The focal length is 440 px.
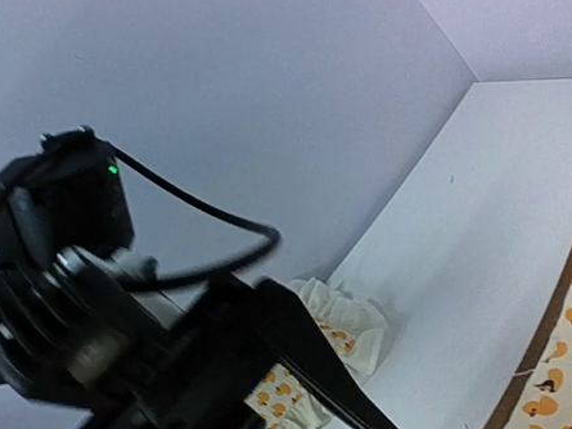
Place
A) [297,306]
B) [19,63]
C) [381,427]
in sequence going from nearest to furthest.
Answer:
[381,427] < [297,306] < [19,63]

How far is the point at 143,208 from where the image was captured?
1.717ft

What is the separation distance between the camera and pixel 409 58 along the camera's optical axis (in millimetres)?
628

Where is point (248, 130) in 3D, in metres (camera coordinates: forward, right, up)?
(0.556, -0.046, 0.108)

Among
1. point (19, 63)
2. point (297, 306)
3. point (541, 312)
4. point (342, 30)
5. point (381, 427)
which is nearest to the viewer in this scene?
point (381, 427)

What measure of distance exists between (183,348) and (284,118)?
1.485 ft

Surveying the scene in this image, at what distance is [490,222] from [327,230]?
0.236 meters

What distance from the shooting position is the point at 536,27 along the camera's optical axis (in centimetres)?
49.0

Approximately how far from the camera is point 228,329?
0.518 ft

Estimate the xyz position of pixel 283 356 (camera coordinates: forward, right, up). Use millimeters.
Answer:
(149, 0, -50)

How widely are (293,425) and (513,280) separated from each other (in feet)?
0.896

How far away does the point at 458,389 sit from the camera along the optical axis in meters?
0.354

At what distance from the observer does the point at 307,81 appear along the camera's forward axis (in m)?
0.575

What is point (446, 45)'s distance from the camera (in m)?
0.650

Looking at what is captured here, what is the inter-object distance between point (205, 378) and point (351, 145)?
0.504 metres

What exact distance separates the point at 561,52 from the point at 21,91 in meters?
0.685

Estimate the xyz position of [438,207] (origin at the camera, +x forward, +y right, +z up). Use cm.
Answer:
(54.3, 19.5, 1.0)

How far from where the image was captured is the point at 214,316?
6.43 inches

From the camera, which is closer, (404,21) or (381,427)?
(381,427)

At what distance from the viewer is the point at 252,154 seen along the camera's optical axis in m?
0.564

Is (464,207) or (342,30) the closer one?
(464,207)

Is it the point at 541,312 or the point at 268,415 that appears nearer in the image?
the point at 541,312

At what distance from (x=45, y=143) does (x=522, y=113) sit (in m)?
0.555
